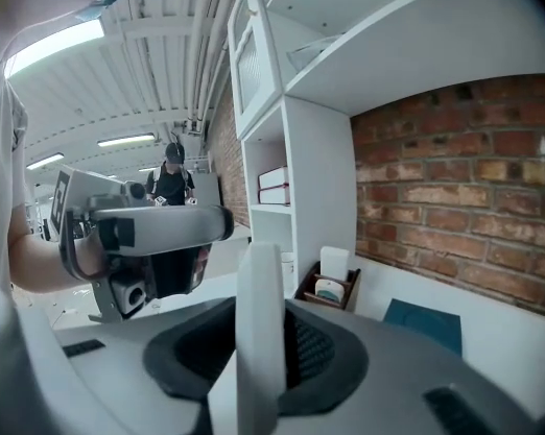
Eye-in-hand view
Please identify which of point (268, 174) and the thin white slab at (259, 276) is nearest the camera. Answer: The thin white slab at (259, 276)
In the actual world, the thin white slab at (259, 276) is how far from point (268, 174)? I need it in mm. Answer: 429 millimetres
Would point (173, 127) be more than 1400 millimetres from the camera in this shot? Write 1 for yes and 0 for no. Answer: 1
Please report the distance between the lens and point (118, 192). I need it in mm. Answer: 118 millimetres
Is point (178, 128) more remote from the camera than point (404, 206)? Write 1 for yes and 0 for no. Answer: 1
